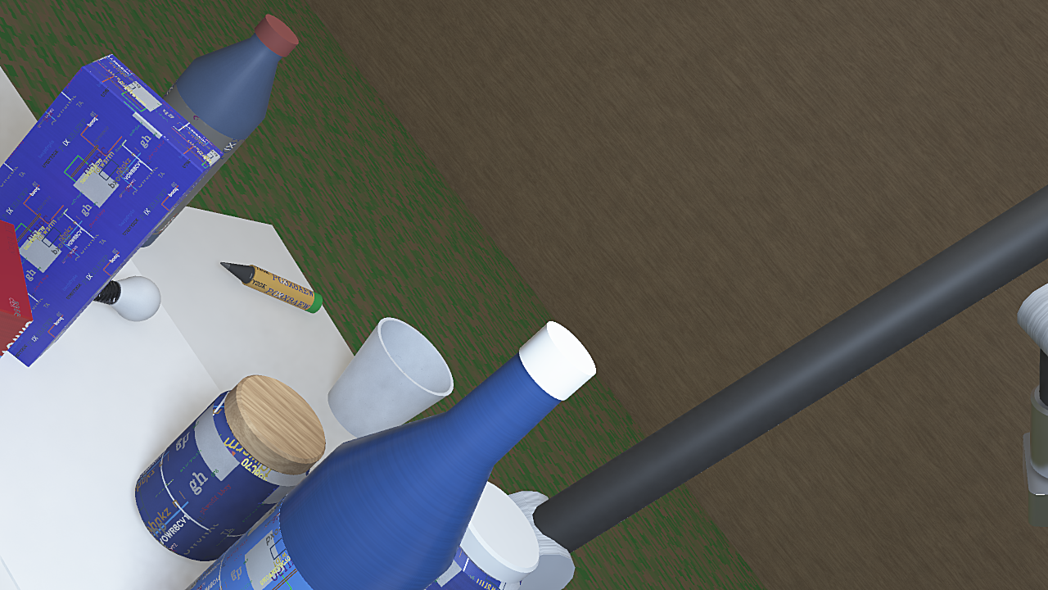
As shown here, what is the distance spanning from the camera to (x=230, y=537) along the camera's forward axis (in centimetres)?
65.8

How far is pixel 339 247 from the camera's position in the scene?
9.836 ft

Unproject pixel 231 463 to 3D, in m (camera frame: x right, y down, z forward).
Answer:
(-0.166, 0.095, 0.627)

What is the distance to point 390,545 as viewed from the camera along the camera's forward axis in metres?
0.476

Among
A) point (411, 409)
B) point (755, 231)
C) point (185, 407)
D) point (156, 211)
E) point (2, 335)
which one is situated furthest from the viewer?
point (755, 231)

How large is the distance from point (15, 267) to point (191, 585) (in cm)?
19.9

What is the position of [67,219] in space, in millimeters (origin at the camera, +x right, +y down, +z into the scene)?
(-263, -44, 638)

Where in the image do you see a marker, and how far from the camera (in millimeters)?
(276,287), 952 millimeters

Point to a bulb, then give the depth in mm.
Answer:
(132, 297), 764 mm

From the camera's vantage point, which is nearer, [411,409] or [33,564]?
[33,564]

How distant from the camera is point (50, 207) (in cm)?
63.5

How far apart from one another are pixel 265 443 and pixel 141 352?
195 millimetres

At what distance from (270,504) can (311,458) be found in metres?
0.038

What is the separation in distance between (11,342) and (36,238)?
0.089 meters

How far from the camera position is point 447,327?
3.170 m

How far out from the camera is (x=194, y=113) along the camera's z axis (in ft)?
2.628

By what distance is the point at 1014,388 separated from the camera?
3.351 metres

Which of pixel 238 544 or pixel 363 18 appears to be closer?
pixel 238 544

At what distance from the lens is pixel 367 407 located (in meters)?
0.891
